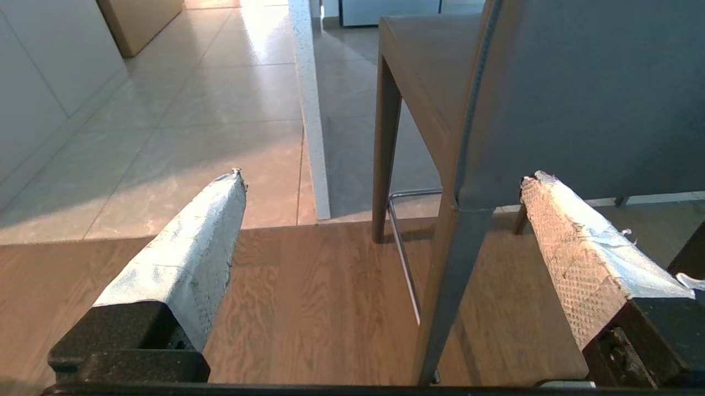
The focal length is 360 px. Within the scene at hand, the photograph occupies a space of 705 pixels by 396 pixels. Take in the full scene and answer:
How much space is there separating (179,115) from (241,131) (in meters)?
0.320

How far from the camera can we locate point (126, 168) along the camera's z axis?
1.212 metres

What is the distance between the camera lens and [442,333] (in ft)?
1.515

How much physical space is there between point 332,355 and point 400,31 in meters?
0.621

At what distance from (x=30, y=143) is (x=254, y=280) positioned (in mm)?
971

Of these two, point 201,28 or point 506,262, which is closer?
point 506,262

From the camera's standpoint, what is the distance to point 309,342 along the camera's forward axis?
76.2 centimetres

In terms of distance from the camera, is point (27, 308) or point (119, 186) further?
point (119, 186)

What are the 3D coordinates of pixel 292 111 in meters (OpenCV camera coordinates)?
(-0.255, -0.376, 1.473)

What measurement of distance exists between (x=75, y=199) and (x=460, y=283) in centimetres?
121.8

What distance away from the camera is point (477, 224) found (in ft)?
1.035

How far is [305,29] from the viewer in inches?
26.24

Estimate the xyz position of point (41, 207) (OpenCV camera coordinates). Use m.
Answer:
(-0.956, 0.013, 1.076)

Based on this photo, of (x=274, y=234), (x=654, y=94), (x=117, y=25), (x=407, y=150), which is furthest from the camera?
(x=117, y=25)

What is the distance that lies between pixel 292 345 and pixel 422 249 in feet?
1.326

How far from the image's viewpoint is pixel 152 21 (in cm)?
218.0

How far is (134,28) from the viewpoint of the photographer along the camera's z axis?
6.484 feet

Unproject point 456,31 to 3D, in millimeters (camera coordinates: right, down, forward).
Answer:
(143, -240, 496)

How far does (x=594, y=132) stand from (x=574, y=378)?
0.664 metres

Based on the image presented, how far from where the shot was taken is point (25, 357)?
0.756 m

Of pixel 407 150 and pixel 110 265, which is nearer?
pixel 110 265

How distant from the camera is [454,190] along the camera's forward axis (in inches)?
11.48

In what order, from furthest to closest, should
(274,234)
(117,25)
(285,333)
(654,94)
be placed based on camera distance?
(117,25) → (274,234) → (285,333) → (654,94)
